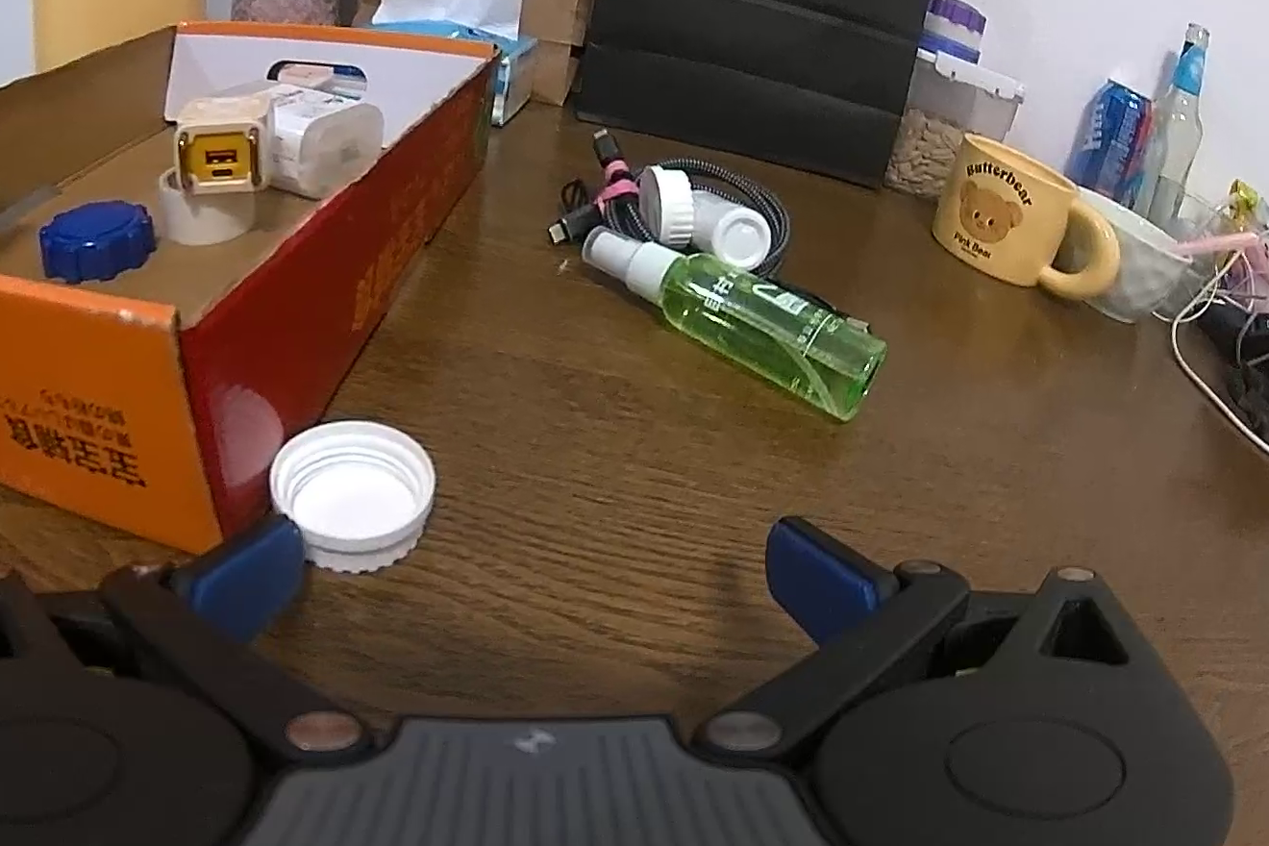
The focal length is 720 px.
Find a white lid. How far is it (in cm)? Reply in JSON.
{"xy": [352, 492], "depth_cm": 16.9}
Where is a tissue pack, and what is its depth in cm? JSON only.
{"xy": [463, 0], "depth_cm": 50.4}
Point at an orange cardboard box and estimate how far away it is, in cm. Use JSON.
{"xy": [5, 360], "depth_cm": 12.9}
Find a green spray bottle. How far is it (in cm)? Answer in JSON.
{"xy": [740, 312], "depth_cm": 25.1}
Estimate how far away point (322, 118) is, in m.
0.33
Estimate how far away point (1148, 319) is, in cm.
41.8
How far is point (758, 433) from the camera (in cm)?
23.7
